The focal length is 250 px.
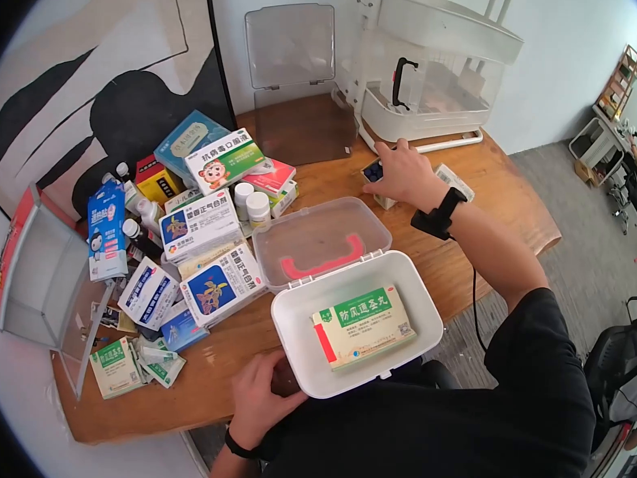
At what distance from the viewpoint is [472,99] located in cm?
64.6

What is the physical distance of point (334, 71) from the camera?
0.565 m

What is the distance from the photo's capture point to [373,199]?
51.5cm

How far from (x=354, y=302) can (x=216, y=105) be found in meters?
0.551

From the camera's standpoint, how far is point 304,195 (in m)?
0.529

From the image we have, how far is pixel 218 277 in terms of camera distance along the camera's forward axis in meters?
0.397

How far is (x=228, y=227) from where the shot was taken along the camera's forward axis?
407 millimetres

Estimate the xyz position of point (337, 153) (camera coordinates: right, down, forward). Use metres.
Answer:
(0.043, -0.209, 0.581)

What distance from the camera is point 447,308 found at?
404 millimetres

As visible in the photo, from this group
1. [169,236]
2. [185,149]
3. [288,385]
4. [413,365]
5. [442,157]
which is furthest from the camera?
[442,157]

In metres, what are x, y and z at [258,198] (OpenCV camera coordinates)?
(-0.109, -0.072, 0.436)

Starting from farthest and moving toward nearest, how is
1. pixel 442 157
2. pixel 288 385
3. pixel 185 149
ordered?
pixel 442 157 → pixel 185 149 → pixel 288 385

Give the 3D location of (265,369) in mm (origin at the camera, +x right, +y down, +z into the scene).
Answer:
(-80, 188, 321)

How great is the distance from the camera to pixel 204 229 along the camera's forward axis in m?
0.401

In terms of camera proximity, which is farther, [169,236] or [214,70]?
[214,70]

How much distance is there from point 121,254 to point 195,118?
321 mm

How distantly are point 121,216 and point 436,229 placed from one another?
0.568m

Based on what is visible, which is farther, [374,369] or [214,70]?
[214,70]

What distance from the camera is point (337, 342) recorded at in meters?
0.362

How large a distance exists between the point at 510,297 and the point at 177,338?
1.866 feet

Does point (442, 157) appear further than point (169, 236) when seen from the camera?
Yes

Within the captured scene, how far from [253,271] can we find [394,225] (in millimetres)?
298

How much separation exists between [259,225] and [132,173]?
0.398 metres
